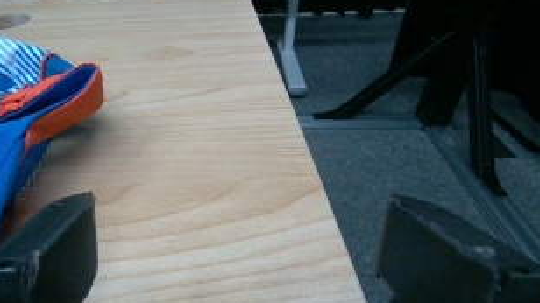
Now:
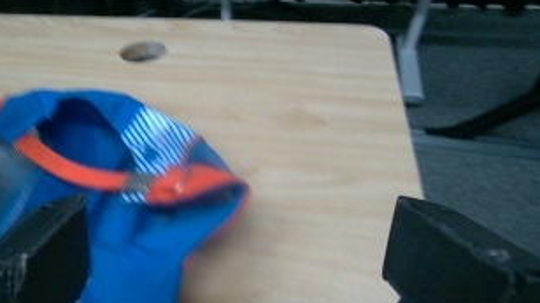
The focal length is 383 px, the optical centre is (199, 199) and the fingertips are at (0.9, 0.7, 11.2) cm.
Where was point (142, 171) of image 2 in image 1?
out of view
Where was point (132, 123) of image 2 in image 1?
out of view
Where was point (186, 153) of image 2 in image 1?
[41, 71]
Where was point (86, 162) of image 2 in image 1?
out of view
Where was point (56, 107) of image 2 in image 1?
out of view
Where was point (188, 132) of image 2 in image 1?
[41, 50]
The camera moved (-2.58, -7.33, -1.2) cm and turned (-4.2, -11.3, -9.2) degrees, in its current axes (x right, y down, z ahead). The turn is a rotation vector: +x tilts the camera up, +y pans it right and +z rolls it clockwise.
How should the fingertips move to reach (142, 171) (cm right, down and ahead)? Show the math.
Match in image 1: out of view, so can't triangulate
Depth ~ 24.7 cm
Right of the camera = (x - centre x) * depth / focal length = (142 - 199) * 24.7 / 383 = -3.7 cm
Down from the camera = (y - centre y) * depth / focal length = (171 - 199) * 24.7 / 383 = -1.8 cm
Offset = (right, down, depth) - fingertips = (-3.7, -1.8, 24.7) - (0.9, 0.7, 11.2) = (-4.6, -2.5, 13.5) cm
If I closed now, would that point be between the fingertips? no
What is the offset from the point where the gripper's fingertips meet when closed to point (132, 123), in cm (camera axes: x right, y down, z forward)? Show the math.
Match in image 1: out of view, so can't triangulate
Depth ~ 25.4 cm
Right of the camera = (x - centre x) * depth / focal length = (132 - 199) * 25.4 / 383 = -4.4 cm
Down from the camera = (y - centre y) * depth / focal length = (123 - 199) * 25.4 / 383 = -5.0 cm
Offset = (right, down, depth) - fingertips = (-4.4, -5.0, 25.4) - (0.9, 0.7, 11.2) = (-5.3, -5.7, 14.2) cm
If I closed now, would that point be between the fingertips? no
